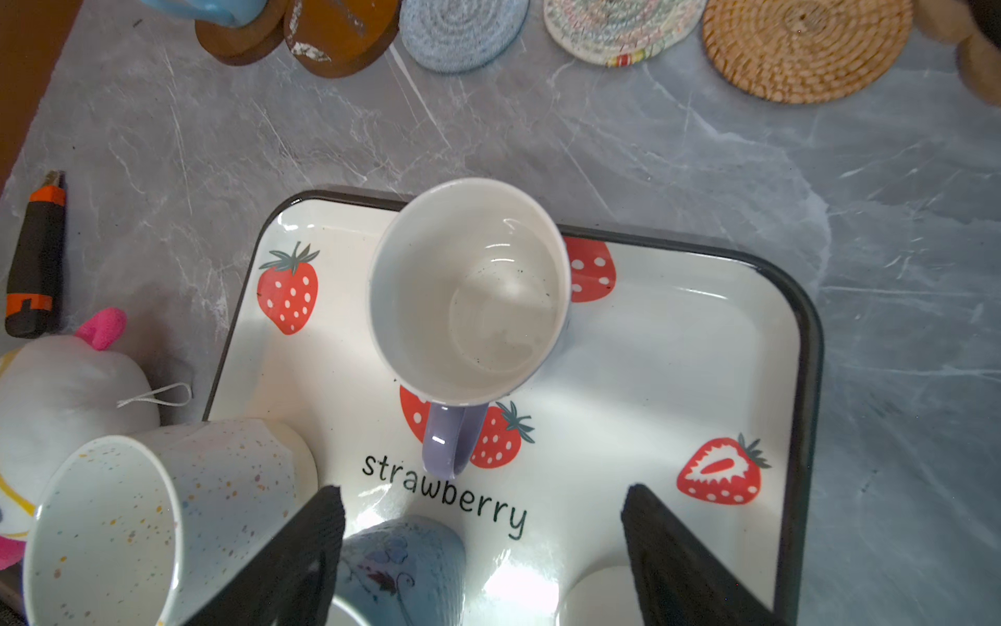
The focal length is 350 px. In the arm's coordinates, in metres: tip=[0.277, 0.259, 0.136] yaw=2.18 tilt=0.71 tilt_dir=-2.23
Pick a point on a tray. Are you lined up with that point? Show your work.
Tray: pixel (683, 361)
Going straight down, the gripper lands at: (535, 435)
Gap right in the picture ≈ 0.084 m
Gap up in the picture ≈ 0.039 m
Picture right, in the arm's axes = (cos(yaw), sin(yaw)) = (cos(2.18), sin(2.18)) = (-0.572, 0.820)
Picture up, in the arm's axes = (-sin(yaw), cos(yaw)) = (-0.820, -0.572)
Move = gap right · picture right + gap up · picture up = 0.084 · (-0.572, 0.820) + 0.039 · (-0.820, -0.572) = (-0.080, 0.047) m
New position = tip + move = (0.277, 0.259) + (-0.080, 0.047) = (0.197, 0.306) m
Distance to move = √((-0.080)² + 0.047²) = 0.093 m
Lined up (within 0.02 m)? 0.093 ≥ 0.02, so no
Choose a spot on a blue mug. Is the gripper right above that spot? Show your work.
Blue mug: pixel (401, 568)
Going straight down, the gripper lands at: (535, 435)
Gap right in the picture ≈ -0.046 m
Gap up in the picture ≈ -0.038 m
Picture right, in the arm's axes = (cos(yaw), sin(yaw)) = (cos(2.18), sin(2.18)) = (-0.572, 0.820)
Picture up, in the arm's axes = (-sin(yaw), cos(yaw)) = (-0.820, -0.572)
Move = gap right · picture right + gap up · picture up = -0.046 · (-0.572, 0.820) + (-0.038) · (-0.820, -0.572) = (0.057, -0.016) m
New position = tip + move = (0.277, 0.259) + (0.057, -0.016) = (0.334, 0.243) m
Distance to move = √(0.057² + (-0.016)²) = 0.059 m
Lined up (within 0.02 m)? 0.059 ≥ 0.02, so no
